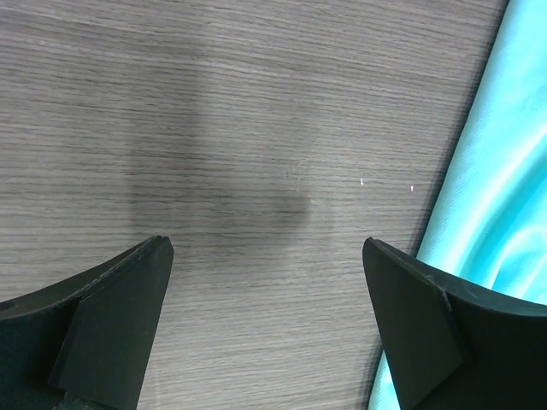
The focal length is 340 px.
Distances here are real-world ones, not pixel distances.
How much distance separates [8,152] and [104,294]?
0.294 ft

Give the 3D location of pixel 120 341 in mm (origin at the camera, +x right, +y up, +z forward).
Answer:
(-46, -40, 99)

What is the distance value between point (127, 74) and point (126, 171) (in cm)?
4.1

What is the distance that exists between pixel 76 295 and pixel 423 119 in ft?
0.61

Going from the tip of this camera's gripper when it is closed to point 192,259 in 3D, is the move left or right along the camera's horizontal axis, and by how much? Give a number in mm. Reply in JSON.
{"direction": "left", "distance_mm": 37}

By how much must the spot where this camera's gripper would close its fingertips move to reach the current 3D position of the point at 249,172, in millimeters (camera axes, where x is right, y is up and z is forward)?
(-9, 35, 17)

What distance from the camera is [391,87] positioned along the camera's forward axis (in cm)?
17.9

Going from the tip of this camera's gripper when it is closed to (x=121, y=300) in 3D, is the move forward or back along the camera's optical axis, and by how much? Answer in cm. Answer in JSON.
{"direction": "back", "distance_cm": 4.9}

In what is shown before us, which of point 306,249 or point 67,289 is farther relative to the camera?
point 306,249

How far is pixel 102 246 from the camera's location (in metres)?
0.15

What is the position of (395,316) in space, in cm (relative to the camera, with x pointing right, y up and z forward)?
(4.1, -3.7, 11.3)

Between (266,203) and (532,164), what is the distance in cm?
17.4

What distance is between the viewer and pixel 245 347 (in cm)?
18.8

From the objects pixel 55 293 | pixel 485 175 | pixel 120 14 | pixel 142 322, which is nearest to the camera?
pixel 55 293

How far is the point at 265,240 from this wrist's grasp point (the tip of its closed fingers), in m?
0.03

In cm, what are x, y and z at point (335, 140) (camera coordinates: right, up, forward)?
(3.2, 3.5, 17.6)

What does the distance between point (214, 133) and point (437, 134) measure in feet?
0.42

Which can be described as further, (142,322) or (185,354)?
(185,354)

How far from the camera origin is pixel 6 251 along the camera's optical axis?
14.2 cm

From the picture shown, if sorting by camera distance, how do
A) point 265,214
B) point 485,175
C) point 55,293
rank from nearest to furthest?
point 55,293 → point 265,214 → point 485,175

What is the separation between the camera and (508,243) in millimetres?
207

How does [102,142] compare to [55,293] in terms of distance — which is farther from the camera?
[102,142]

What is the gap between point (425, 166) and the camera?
0.20 meters

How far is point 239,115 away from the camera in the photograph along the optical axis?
0.16 metres

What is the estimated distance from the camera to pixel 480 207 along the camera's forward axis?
202mm

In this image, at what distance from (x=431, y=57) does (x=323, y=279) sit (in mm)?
137

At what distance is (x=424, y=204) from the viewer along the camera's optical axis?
203 mm
